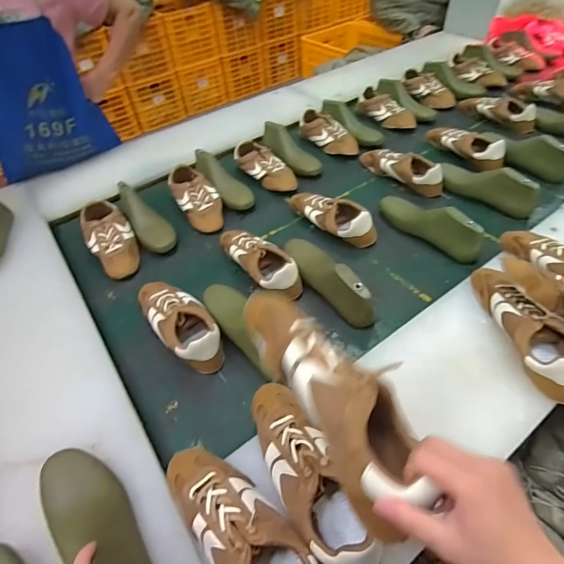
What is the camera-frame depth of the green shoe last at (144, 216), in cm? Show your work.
Edges: (117, 186), (177, 243)
Actual size across the line of sight ≈ 22.1 cm
Size in pixels = √((177 - 117)² + (243 - 186)²) = 83 px
Focal length ≈ 360 px
Distance = focal length × actual size / size in pixels = 360 × 22.1 / 83 = 95.9 cm
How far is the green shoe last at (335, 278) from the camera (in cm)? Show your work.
Edges: (287, 241), (373, 323)
Actual size across the line of sight ≈ 25.1 cm
Size in pixels = √((373 - 287)² + (323 - 241)²) = 119 px
Distance = focal length × actual size / size in pixels = 360 × 25.1 / 119 = 75.9 cm
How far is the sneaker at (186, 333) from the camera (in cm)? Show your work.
Edges: (150, 282), (215, 373)
Actual size across the line of sight ≈ 22.4 cm
Size in pixels = √((215 - 150)² + (373 - 282)²) = 112 px
Distance = focal length × actual size / size in pixels = 360 × 22.4 / 112 = 72.0 cm
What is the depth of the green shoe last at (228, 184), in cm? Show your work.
Edges: (194, 152), (254, 205)
Actual size across the line of sight ≈ 23.0 cm
Size in pixels = √((254 - 194)² + (205 - 152)²) = 80 px
Distance = focal length × actual size / size in pixels = 360 × 23.0 / 80 = 103.5 cm
